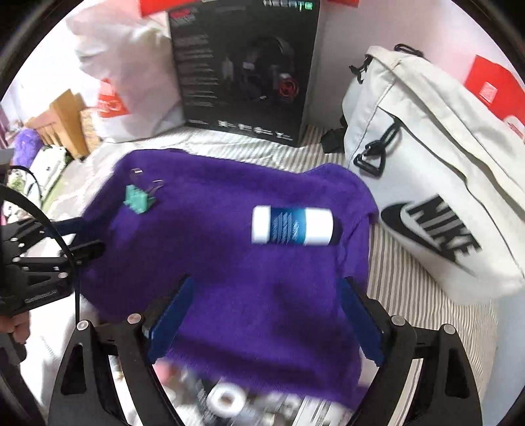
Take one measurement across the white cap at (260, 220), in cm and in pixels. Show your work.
True size ≈ 3.6 cm
Edge pixels: (260, 243), (261, 205)
Apparent size = √((261 − 260)² + (243 − 205)²) = 38 px
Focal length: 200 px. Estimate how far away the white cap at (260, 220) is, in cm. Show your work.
Depth = focal length × true size / apparent size = 200 × 3.6 / 38 = 18.9 cm
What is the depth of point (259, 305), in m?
0.176
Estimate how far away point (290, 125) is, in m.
0.271
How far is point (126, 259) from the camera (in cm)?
19.0
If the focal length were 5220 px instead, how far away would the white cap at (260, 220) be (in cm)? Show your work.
Depth = focal length × true size / apparent size = 5220 × 3.6 / 38 = 494.5 cm
